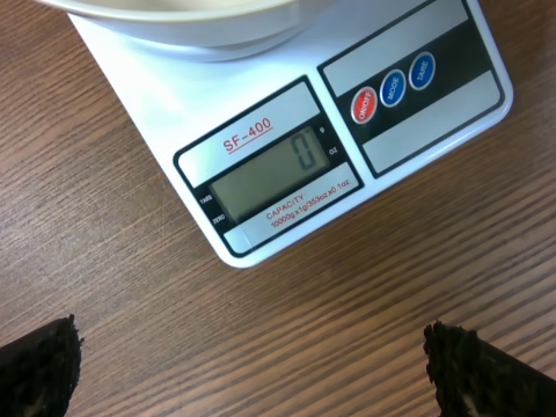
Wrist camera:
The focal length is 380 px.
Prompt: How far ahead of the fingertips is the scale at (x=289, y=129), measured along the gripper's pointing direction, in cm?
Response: I'd say 9.0 cm.

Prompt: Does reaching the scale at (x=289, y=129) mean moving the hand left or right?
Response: Going by the photo, right.

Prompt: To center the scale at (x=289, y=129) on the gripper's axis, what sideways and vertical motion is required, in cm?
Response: Move 1.2 cm right and 3.2 cm up.

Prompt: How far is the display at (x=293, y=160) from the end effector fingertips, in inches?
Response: 3.5 in.

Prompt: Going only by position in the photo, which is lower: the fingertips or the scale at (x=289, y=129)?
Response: In the photo, the fingertips appear lower than the scale at (x=289, y=129).

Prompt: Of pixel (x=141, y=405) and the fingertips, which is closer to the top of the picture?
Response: The fingertips are nearer the top of the picture than pixel (x=141, y=405).

